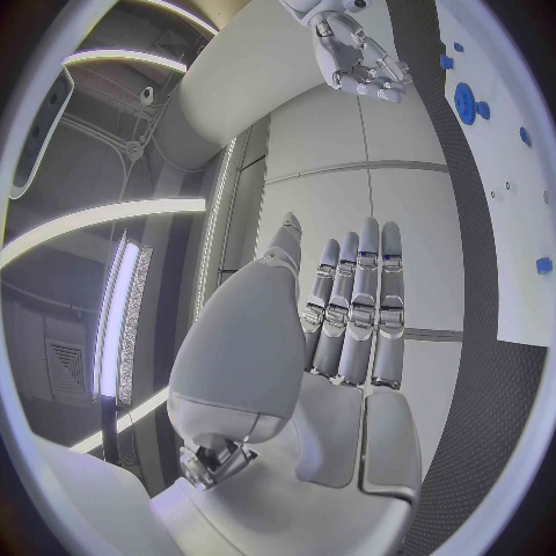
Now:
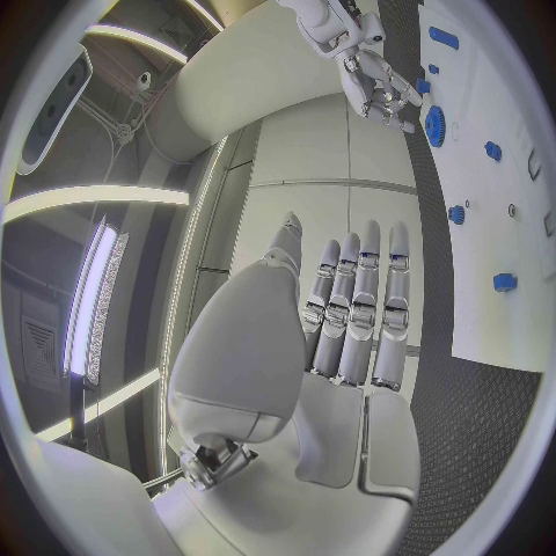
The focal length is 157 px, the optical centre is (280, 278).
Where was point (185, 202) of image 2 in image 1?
[202, 208]
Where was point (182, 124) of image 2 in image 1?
[190, 132]
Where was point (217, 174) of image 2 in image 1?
[230, 176]
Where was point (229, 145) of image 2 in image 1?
[239, 145]
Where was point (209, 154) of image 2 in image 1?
[220, 158]
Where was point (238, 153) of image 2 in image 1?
[248, 152]
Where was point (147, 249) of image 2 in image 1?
[168, 259]
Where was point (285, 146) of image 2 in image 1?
[297, 137]
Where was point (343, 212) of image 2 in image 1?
[364, 197]
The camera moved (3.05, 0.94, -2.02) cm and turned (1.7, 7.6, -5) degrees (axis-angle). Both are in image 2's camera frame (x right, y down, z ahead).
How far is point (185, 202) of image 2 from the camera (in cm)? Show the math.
Match in image 1: (202, 208)
Lens distortion: too large to triangulate
Depth by eye ≈ 136.0 cm
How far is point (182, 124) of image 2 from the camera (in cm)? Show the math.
Match in image 1: (190, 132)
Lens distortion: too large to triangulate
Depth by eye ≈ 122.9 cm
